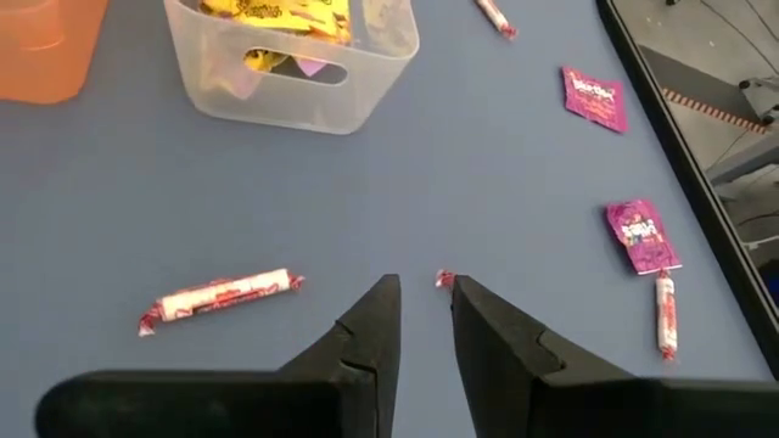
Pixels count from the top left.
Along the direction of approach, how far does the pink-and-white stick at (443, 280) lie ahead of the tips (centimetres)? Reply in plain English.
14.0 cm more.
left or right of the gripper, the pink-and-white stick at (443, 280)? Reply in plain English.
Right, I think.
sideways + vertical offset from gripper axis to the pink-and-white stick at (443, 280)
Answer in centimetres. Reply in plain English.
Shift 2.4 cm to the right and 7.6 cm down.
